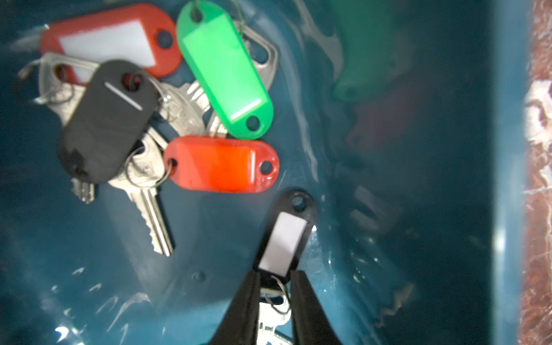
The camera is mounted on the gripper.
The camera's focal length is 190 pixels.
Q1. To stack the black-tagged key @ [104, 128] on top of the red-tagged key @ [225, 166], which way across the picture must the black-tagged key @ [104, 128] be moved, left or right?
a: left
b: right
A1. b

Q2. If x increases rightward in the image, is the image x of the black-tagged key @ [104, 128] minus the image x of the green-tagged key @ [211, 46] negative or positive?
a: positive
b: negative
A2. b

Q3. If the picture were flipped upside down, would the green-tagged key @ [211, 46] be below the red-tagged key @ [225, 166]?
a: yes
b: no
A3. a

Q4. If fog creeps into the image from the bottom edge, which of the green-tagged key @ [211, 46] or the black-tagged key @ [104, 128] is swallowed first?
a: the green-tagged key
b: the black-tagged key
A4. b

